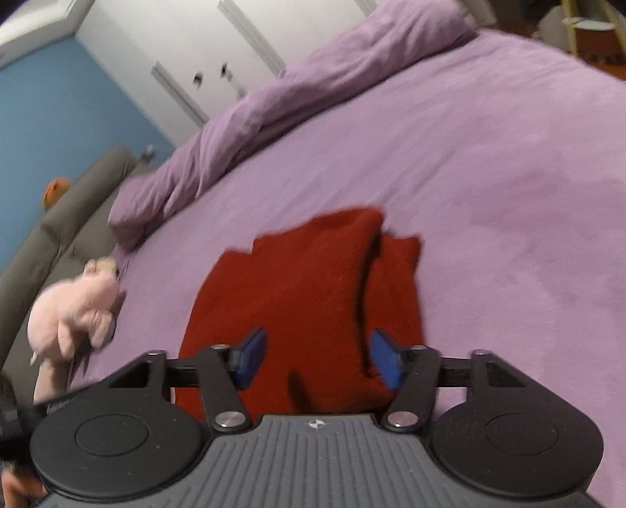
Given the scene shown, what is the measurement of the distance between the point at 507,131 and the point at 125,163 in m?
2.093

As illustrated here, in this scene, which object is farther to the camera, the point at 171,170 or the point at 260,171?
the point at 171,170

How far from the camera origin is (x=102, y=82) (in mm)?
1635

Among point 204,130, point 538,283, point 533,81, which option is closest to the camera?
point 538,283

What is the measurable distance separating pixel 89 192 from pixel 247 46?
1462 mm

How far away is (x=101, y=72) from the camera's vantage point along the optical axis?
161.2cm

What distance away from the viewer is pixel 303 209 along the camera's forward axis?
1.382 feet

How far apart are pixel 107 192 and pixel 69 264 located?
53.7 cm

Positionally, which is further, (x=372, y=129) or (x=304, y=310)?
(x=372, y=129)

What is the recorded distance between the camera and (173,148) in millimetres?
2263

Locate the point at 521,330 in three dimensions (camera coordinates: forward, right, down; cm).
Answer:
(14.7, 12.9, 4.1)

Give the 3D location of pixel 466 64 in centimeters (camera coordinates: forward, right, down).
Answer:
(42.9, 30.4, -40.7)

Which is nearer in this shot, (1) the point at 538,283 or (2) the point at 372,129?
(1) the point at 538,283

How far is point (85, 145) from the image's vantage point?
153.0 cm

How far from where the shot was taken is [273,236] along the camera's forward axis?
14.04 inches

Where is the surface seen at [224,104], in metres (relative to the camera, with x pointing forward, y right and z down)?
(2.001, -0.729, -1.280)

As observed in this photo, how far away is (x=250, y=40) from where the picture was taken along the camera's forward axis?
62.84 inches

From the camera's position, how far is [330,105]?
723 millimetres

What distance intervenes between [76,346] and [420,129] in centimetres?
103.2

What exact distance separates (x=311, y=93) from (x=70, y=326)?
95.4 centimetres

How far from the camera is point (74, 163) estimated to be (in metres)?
1.444

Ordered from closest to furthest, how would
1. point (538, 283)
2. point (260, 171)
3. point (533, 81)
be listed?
point (538, 283) < point (533, 81) < point (260, 171)

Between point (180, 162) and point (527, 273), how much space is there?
112.1cm
